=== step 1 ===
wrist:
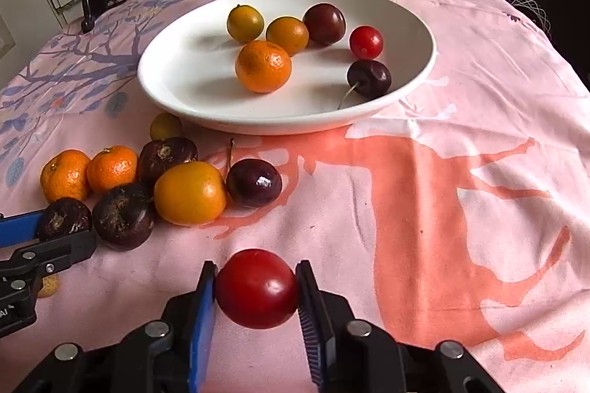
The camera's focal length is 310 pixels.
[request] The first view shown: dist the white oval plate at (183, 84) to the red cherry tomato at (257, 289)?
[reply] About 8.0 inches
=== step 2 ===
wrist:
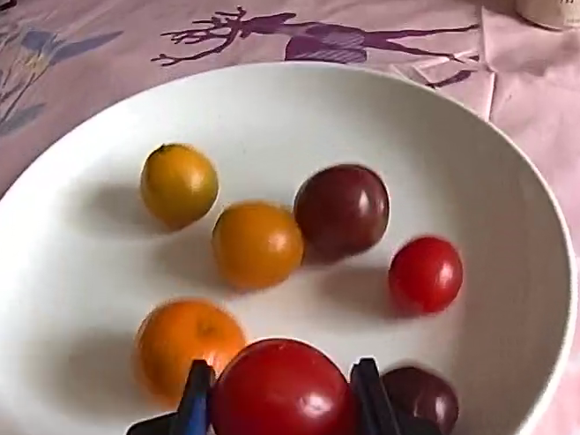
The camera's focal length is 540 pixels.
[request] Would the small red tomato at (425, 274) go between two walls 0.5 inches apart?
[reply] Nope
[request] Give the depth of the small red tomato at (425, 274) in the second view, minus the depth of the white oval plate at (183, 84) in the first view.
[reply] -2.1 inches
